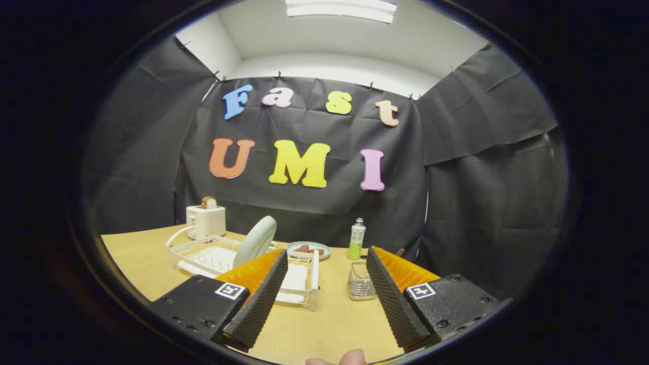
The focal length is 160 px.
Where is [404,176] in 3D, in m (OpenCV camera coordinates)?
(0.505, -0.076, 1.010)

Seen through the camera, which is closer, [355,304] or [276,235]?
[355,304]

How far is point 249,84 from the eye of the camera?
0.941 metres

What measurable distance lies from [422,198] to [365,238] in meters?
0.487

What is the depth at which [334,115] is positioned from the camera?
3.426ft

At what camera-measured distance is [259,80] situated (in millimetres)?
962

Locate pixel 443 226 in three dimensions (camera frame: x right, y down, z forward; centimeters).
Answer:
(67.9, 27.4, 76.3)

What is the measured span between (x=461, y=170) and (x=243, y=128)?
1.381m

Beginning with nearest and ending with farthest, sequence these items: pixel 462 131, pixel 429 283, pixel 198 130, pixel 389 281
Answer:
pixel 429 283, pixel 389 281, pixel 462 131, pixel 198 130

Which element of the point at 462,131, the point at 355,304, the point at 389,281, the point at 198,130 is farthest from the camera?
the point at 198,130

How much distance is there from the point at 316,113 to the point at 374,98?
516 mm

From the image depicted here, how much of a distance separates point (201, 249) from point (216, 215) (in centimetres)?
23.1

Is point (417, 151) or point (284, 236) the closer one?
point (284, 236)

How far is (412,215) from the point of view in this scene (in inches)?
38.08

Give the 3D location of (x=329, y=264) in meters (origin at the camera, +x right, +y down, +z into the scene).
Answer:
(0.000, 0.335, 0.540)

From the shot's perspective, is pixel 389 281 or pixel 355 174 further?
pixel 355 174

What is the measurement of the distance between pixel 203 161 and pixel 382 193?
3.995 ft

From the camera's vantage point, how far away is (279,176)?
0.946 metres

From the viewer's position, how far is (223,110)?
0.904 meters

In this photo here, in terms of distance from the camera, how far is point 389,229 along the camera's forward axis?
38.06 inches

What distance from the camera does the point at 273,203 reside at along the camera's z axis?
36.08 inches

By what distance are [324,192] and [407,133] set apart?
79.5cm

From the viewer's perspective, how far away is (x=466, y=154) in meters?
0.633
